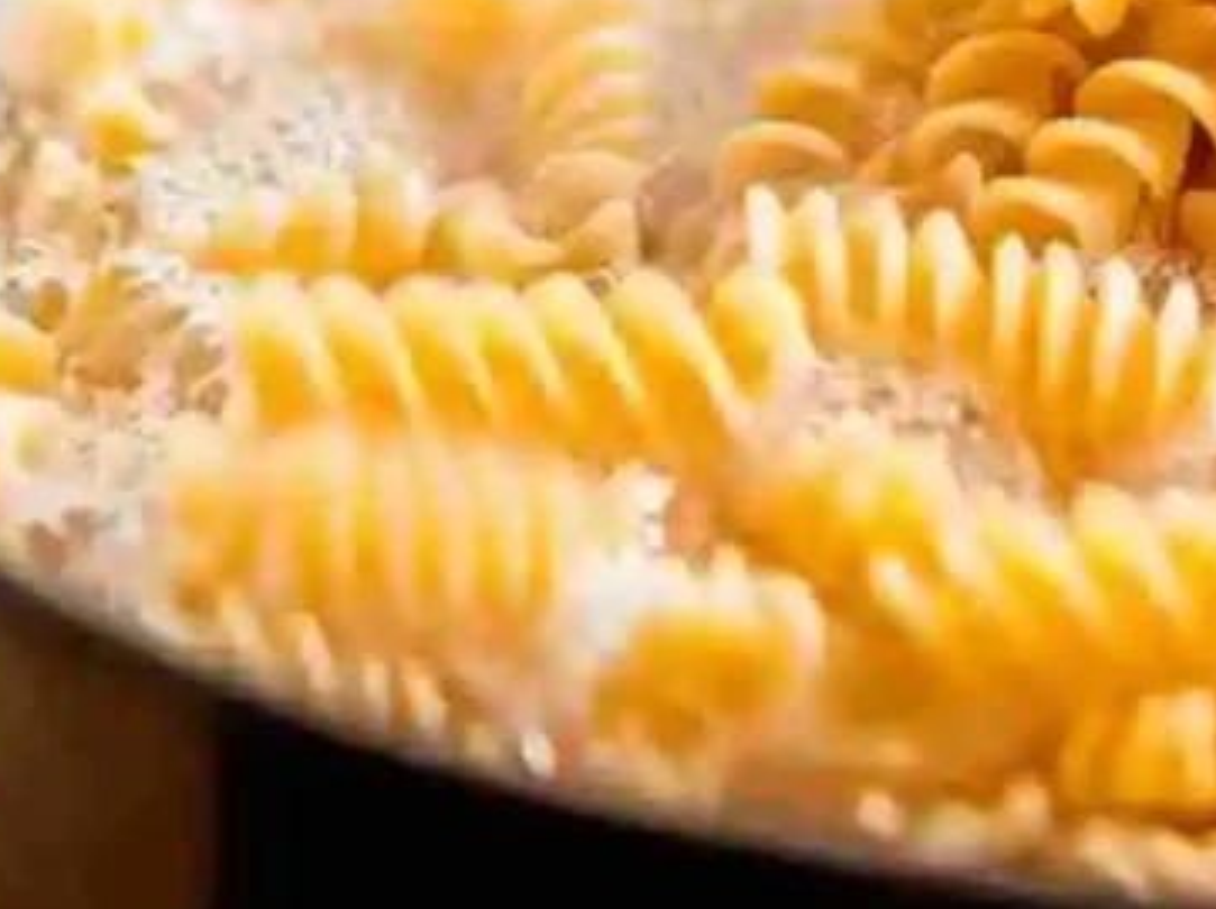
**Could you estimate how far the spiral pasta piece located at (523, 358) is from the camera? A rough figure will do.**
Around 0.45m.

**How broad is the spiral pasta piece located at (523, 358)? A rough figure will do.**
Around 0.01m.

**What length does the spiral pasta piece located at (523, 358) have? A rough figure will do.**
Around 0.04m.

